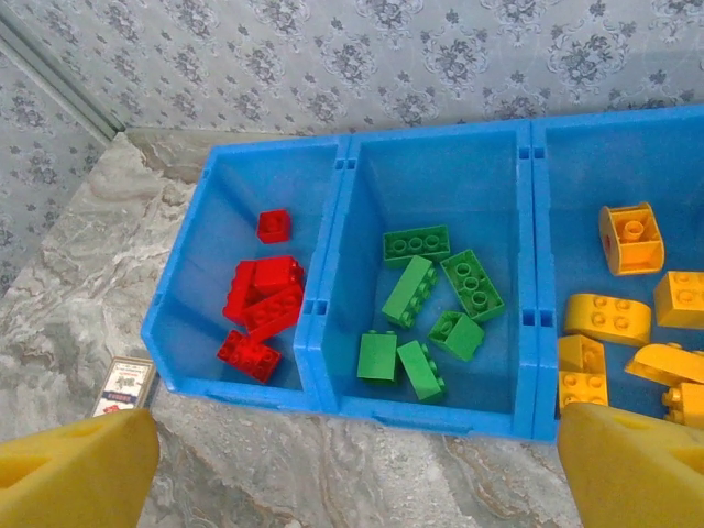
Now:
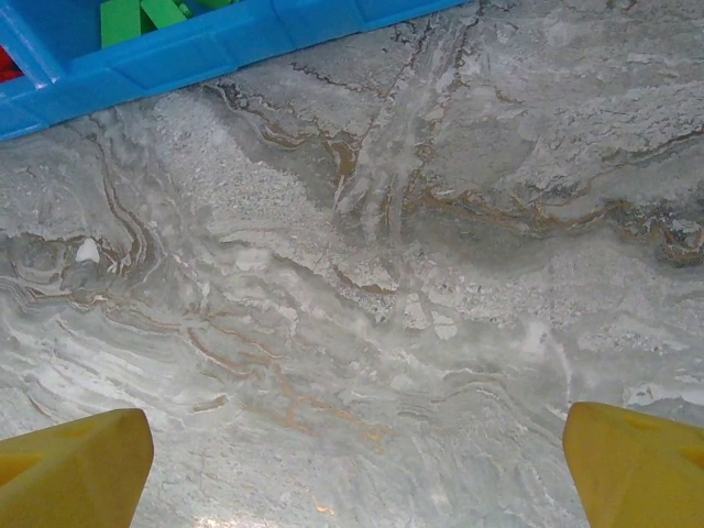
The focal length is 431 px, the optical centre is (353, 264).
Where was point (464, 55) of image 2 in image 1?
hidden
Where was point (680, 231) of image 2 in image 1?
out of view
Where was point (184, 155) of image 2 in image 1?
[398, 477]
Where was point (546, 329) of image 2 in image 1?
out of view
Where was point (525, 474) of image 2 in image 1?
out of view
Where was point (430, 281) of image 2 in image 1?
out of view
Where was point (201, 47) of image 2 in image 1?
[455, 429]
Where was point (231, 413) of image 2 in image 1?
out of view
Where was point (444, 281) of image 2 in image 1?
out of view
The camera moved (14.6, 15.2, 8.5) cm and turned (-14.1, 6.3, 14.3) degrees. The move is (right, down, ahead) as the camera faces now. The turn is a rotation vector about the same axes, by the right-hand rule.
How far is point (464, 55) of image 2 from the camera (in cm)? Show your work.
Same point in image 1: hidden, so can't triangulate
Depth by eye ≈ 25.9 cm
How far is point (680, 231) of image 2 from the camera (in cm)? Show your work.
Same point in image 1: out of view, so can't triangulate
Depth by eye ≈ 21.2 cm
